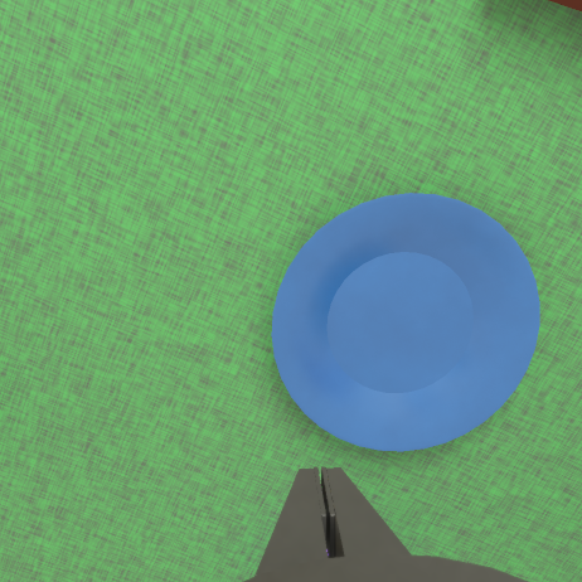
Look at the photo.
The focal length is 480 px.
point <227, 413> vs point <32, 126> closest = point <32, 126>
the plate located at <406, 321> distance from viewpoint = 14.4 inches
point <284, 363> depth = 14.0 inches
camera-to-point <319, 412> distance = 14.4 inches
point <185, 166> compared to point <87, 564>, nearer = point <185, 166>
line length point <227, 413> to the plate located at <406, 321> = 6.3 inches
